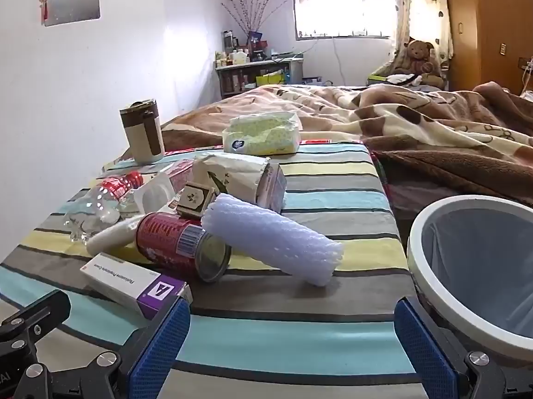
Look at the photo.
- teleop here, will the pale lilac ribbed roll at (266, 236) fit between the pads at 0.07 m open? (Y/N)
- Y
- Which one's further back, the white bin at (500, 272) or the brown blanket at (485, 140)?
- the brown blanket
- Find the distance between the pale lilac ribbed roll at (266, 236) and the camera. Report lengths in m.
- 0.213 m
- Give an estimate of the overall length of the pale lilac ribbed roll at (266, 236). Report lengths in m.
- 0.108 m
